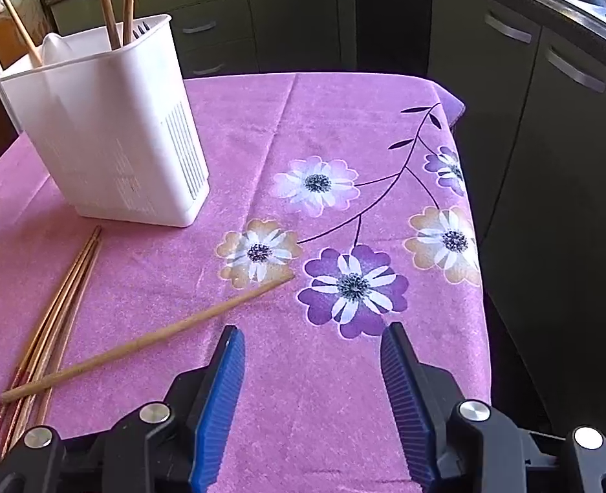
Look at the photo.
Of the white holder @ (124, 138) and pixel (412, 425), the one farther from the camera is the white holder @ (124, 138).
The camera is separated from the pink tablecloth @ (344, 429) by 202 mm.
In camera coordinates, pixel (69, 160) has a depth of 271 mm.
Measured from the camera, pixel (155, 323) is 257 mm away.
Seen from the camera, pixel (207, 343) lies at a depth of 243 mm.
The segment joining the white holder @ (124, 138) and the pink tablecloth @ (344, 429) has a length of 227 mm.
